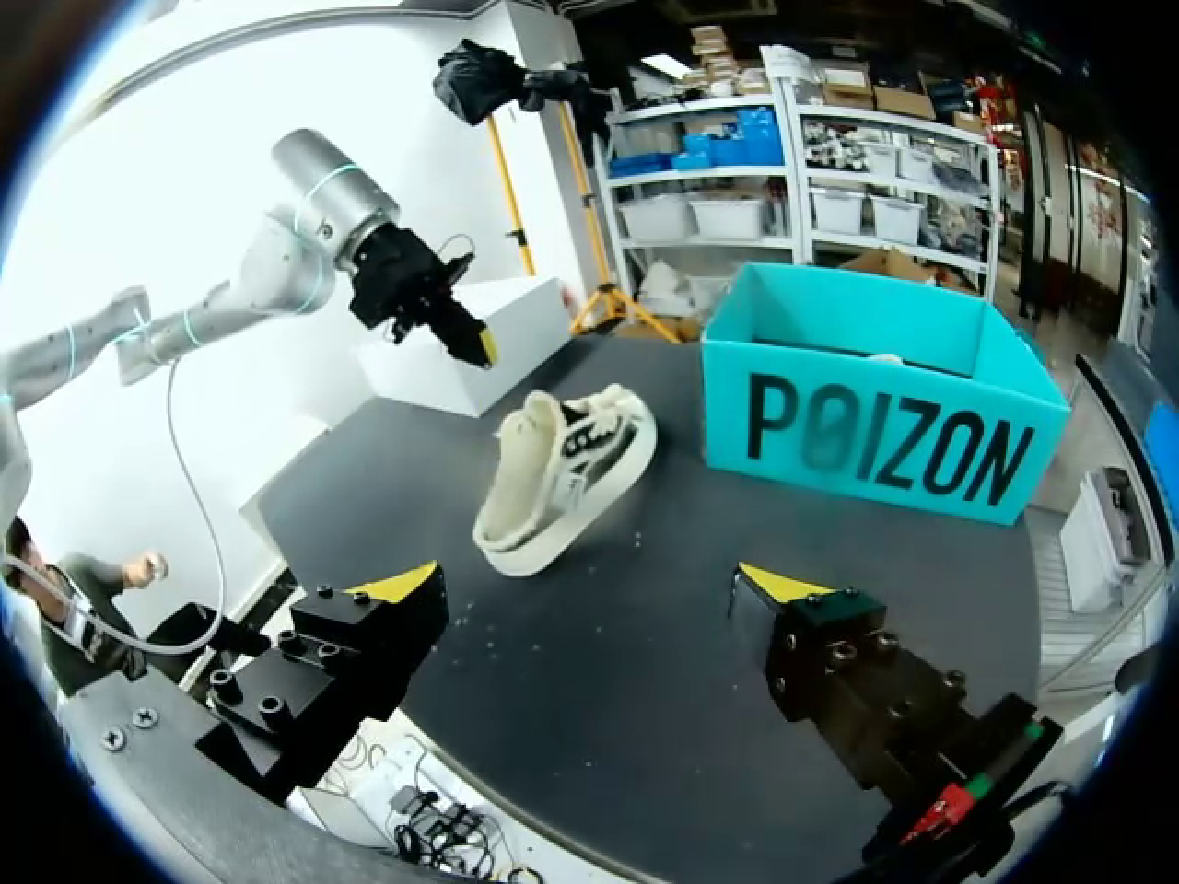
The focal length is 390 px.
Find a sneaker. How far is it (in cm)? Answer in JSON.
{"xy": [571, 455], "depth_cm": 36.7}
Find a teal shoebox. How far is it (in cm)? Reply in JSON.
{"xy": [866, 441], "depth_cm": 29.2}
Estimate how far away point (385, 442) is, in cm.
63.2
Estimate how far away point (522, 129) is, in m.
1.856
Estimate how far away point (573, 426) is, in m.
0.377
